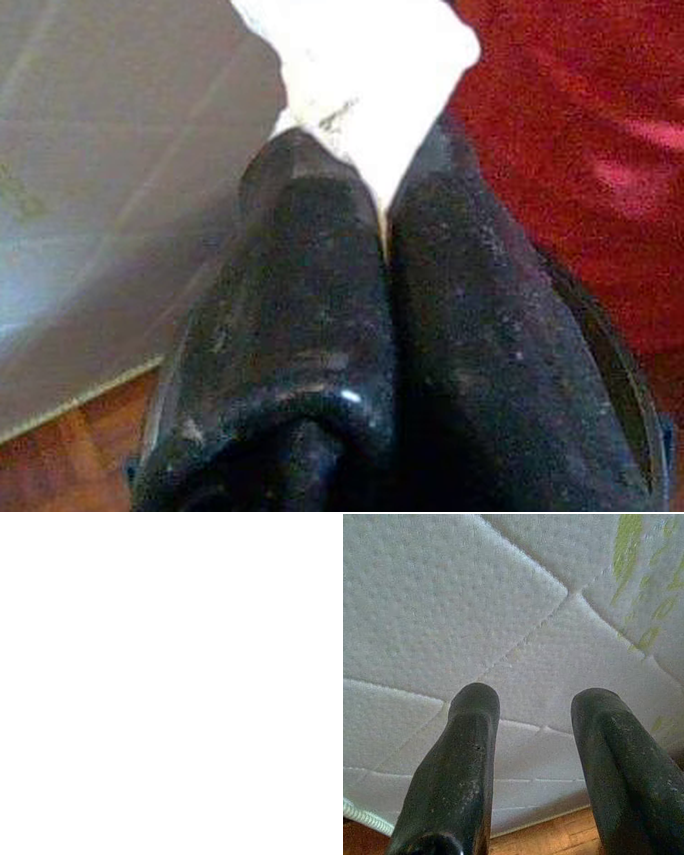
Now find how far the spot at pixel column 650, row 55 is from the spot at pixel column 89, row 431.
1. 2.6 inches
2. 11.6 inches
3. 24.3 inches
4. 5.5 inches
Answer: 3.
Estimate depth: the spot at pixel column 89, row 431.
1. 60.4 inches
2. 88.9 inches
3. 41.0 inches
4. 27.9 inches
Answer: 4.
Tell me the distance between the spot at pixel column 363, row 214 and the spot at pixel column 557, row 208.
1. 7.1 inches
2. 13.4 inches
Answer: 2.
